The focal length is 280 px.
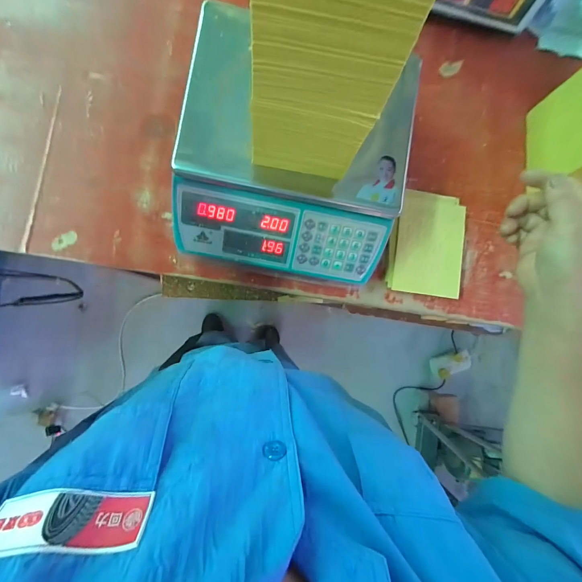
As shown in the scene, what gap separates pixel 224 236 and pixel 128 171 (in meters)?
0.196

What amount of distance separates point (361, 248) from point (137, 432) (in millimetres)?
334

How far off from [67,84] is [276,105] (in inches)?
15.31

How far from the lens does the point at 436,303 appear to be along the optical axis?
18.50 inches

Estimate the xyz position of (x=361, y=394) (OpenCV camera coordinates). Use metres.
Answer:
(0.340, 0.496, 1.342)

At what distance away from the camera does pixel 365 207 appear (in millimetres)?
367

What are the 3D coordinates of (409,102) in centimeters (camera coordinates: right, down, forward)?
(15.7, -25.0, 37.1)

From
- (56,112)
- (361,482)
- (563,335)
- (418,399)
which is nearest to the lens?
(361,482)

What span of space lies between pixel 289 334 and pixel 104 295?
2.616 ft

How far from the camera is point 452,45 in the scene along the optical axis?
0.498m

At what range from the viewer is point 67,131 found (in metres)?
0.420

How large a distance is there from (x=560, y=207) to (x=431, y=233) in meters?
0.193

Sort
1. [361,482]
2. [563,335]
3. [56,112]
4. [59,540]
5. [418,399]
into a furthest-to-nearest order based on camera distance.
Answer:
1. [418,399]
2. [56,112]
3. [563,335]
4. [361,482]
5. [59,540]

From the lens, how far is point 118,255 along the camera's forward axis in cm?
41.8

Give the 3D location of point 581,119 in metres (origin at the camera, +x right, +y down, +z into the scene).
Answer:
(0.433, -0.256, 0.415)

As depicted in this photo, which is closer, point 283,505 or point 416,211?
point 283,505

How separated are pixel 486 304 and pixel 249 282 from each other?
40.4 cm

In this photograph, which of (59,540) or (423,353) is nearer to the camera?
(59,540)

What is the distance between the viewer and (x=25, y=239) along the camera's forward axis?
0.406 metres

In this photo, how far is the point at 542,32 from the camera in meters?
0.514

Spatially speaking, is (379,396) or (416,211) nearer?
(416,211)

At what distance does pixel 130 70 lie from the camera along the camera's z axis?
44.3 cm

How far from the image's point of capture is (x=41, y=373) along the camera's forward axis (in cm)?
114.6
